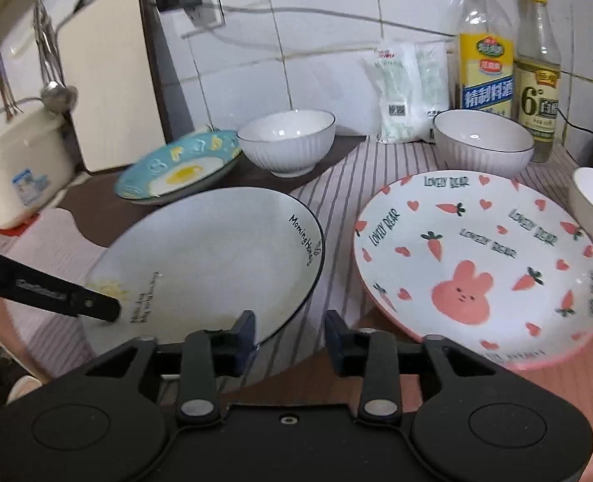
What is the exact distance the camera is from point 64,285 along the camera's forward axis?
16.0 cm

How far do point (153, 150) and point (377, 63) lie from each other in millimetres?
387

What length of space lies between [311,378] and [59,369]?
0.213 m

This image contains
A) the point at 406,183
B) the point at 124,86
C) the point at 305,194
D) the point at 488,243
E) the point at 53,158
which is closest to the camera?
the point at 488,243

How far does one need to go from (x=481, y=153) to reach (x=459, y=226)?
2.91 inches

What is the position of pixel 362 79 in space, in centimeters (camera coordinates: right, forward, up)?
(9.3, 38.8, 22.6)

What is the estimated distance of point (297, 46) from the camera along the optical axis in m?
0.380

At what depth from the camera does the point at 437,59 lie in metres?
0.329

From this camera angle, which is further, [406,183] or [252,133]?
[252,133]

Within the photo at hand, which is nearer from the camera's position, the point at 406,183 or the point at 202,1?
the point at 406,183

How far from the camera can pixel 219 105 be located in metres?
0.472

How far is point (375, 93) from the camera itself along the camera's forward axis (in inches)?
15.58

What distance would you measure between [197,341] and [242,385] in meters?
0.100

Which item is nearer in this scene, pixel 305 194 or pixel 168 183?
pixel 305 194

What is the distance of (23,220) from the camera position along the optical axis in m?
0.437

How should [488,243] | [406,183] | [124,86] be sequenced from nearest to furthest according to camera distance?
1. [488,243]
2. [406,183]
3. [124,86]

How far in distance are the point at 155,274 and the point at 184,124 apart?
0.365 m

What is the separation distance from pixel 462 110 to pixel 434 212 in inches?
6.47

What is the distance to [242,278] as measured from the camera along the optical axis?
0.755ft

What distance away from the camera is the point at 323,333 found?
0.608 ft

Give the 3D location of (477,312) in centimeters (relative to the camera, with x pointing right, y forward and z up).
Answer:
(11.7, 17.2, -4.5)

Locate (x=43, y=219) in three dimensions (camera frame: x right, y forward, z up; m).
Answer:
(-0.463, 0.432, 0.043)

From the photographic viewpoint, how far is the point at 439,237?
23.1cm
